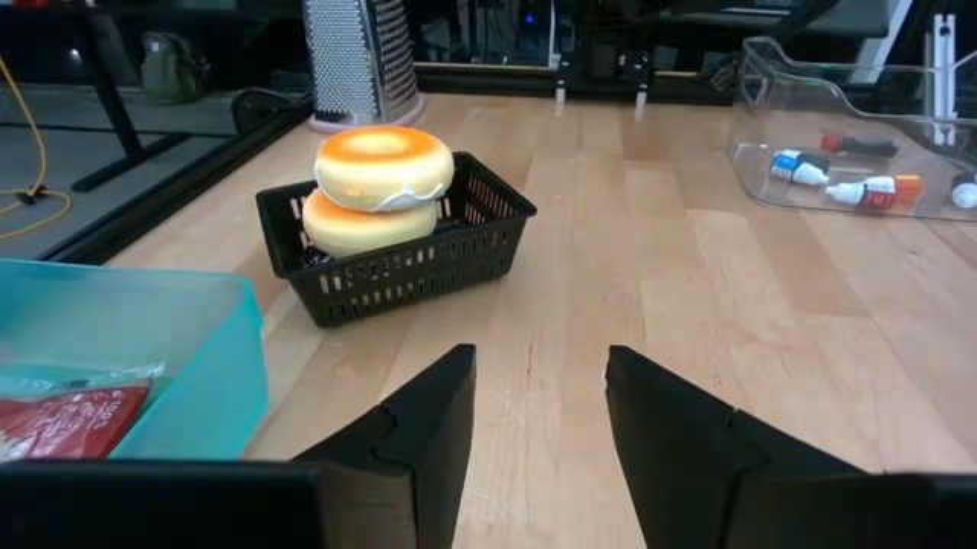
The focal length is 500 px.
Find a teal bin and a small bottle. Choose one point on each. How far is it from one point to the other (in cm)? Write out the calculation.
Teal bin: at (96, 321), depth: about 25.0 cm
Small bottle: at (799, 166), depth: about 41.6 cm
Gap in the image plane: about 47.7 cm
Depth gap = 41.6 - 25.0 = 16.6 cm
Straight-line distance = sqrt(gap in the image plane^2 + depth gap^2) = sqrt(47.7^2 + 16.6^2) = 50.5 cm
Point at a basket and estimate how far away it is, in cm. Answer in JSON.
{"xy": [361, 284], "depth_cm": 28.7}
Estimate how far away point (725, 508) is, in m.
0.06
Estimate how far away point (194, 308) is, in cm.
23.9
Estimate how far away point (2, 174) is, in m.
2.54
